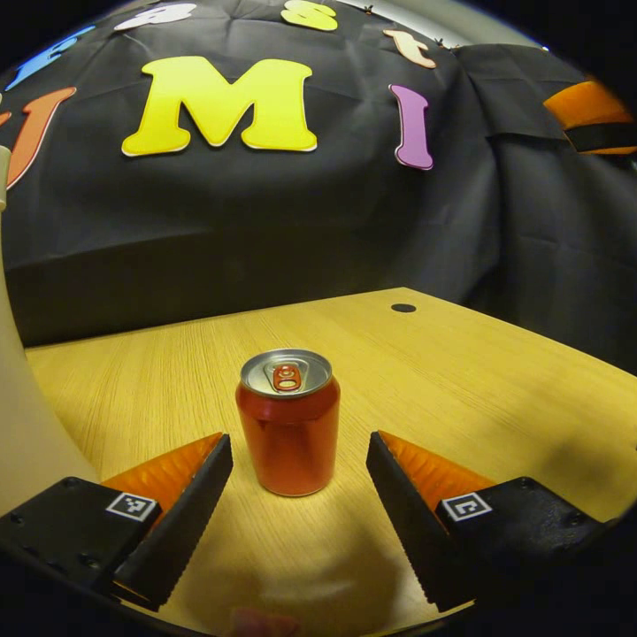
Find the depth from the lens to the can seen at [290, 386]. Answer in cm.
14.7 centimeters.

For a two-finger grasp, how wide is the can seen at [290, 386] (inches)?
2.2 inches.

